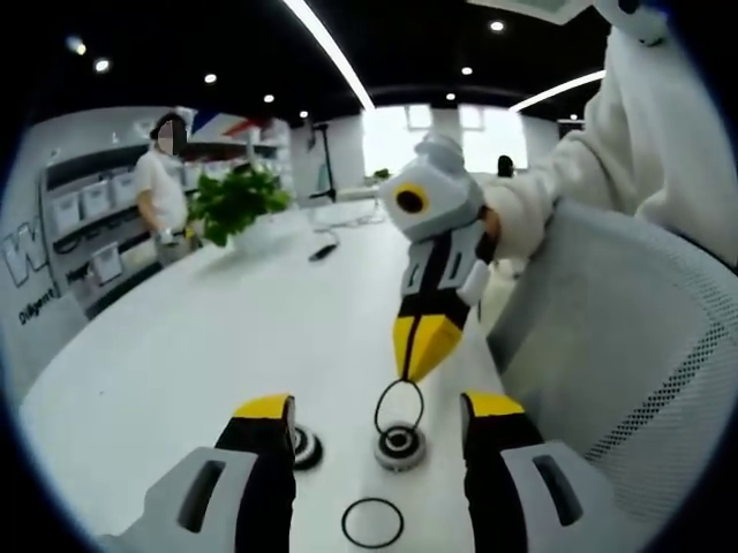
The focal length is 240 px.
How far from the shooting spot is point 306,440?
0.164 meters

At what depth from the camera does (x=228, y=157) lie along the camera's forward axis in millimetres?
2660

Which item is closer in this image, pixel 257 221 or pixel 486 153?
pixel 257 221

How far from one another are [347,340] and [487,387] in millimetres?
182

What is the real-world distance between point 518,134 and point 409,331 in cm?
593.9

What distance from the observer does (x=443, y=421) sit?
0.189 m

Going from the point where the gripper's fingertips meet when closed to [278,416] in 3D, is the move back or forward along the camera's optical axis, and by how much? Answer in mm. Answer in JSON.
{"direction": "back", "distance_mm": 32}

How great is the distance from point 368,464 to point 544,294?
240 mm

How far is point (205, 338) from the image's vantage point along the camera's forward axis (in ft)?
1.095

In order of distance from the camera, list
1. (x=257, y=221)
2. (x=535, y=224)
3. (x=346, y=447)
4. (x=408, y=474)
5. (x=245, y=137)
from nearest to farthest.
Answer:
(x=408, y=474) < (x=346, y=447) < (x=535, y=224) < (x=257, y=221) < (x=245, y=137)

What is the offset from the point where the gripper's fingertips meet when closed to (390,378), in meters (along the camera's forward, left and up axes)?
(0.131, -0.013, -0.043)

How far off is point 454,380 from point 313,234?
31.70 inches

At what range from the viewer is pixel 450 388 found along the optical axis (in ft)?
0.729

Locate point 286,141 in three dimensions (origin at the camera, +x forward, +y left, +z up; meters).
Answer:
(3.969, 1.701, 2.754)

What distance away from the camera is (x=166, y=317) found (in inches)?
16.08

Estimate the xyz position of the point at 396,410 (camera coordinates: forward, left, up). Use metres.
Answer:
(0.207, -0.020, -0.120)

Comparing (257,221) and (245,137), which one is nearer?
(257,221)

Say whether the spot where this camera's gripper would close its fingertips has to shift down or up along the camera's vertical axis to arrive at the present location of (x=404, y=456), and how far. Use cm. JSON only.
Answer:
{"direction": "down", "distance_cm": 6.9}

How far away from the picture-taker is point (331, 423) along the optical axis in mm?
198

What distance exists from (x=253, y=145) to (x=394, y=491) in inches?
153.97

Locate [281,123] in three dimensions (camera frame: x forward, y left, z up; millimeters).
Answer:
(3716, 1757, 3033)

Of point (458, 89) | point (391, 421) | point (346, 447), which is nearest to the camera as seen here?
point (346, 447)

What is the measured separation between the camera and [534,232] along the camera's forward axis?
223mm

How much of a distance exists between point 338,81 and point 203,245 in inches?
162.40

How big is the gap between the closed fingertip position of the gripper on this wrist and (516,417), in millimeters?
67

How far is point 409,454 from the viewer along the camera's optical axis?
14.8 centimetres

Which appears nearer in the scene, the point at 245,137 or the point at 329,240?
the point at 329,240
